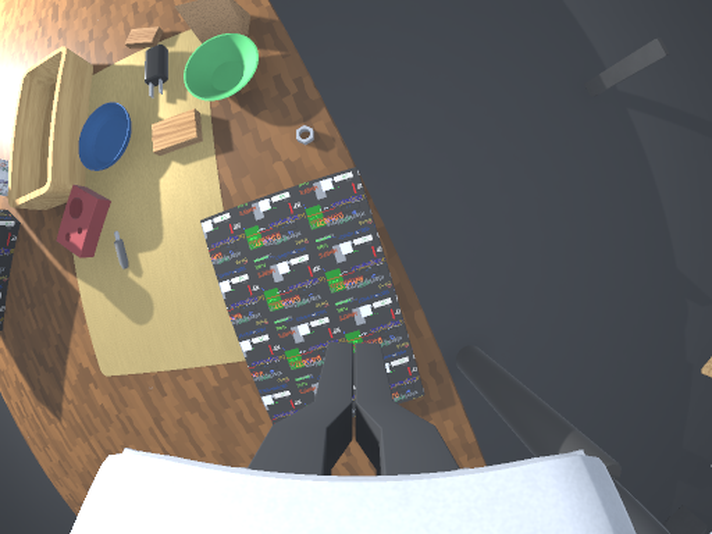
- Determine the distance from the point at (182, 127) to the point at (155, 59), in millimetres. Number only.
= 103
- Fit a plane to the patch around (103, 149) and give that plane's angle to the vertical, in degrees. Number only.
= 89
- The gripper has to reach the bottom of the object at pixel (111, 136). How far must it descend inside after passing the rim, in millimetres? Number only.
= 18
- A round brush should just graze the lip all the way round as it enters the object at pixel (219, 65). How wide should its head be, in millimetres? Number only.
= 78
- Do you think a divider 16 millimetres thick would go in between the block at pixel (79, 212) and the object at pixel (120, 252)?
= Yes.
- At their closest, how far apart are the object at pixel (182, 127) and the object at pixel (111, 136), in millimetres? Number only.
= 27
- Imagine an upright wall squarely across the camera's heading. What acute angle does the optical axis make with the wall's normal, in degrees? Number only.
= 86
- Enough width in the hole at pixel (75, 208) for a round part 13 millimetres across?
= Yes.
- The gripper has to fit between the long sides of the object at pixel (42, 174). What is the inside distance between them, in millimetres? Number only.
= 84
